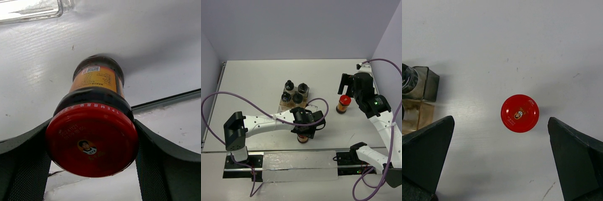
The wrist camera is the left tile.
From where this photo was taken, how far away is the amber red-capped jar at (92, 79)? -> about 5.6 in
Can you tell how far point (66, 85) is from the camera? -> about 9.2 in
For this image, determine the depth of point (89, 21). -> about 7.5 in
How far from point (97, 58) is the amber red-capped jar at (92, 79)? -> about 2.7 in
